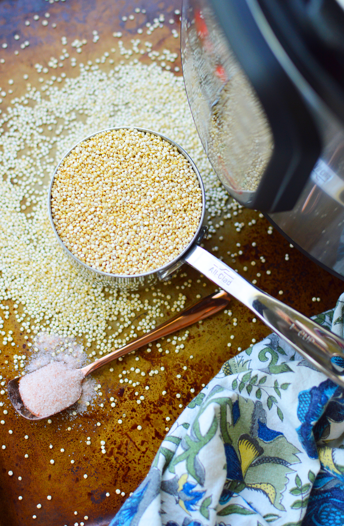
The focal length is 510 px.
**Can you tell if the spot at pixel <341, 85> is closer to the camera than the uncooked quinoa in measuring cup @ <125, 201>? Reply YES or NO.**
YES

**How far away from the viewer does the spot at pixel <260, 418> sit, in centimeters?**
26.8 cm

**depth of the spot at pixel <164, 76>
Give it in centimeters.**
32.1 cm

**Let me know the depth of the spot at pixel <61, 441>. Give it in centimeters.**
29.0 cm

